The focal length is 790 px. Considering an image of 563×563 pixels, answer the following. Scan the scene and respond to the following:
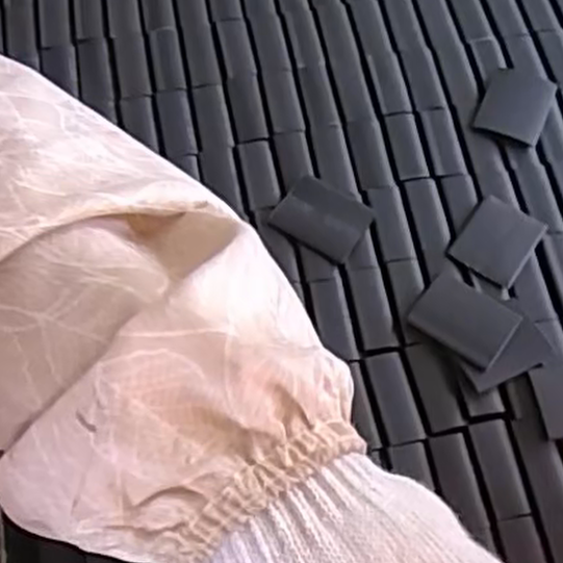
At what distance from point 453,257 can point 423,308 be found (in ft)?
0.084

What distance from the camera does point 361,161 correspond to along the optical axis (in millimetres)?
318

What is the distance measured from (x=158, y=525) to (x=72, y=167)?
0.116 meters

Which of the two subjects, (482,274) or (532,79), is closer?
(482,274)

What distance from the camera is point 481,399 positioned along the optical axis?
0.277 m

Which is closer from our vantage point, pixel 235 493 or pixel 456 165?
pixel 235 493

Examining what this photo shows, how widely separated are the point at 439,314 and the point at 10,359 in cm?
14.8

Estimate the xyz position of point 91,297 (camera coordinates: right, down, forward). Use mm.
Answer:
(-53, 4, 219)

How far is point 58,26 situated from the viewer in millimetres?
348

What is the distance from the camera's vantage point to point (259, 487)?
180 mm

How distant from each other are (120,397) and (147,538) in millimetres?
35

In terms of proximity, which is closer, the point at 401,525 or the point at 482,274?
the point at 401,525

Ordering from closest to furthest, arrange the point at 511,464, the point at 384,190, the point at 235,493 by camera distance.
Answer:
1. the point at 235,493
2. the point at 511,464
3. the point at 384,190

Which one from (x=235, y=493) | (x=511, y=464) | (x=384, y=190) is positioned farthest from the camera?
(x=384, y=190)

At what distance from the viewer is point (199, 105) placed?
0.333 m

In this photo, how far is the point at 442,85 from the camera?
1.109ft

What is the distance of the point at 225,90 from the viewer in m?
0.334

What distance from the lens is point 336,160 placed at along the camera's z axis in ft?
1.038

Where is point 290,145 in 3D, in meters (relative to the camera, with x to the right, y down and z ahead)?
(0.004, -0.055, 0.322)

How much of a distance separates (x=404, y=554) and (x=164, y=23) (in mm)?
258

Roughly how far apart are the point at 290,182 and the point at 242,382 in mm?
144

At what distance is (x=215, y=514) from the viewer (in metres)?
0.181

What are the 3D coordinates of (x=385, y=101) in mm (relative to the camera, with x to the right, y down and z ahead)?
(43, -74, 333)
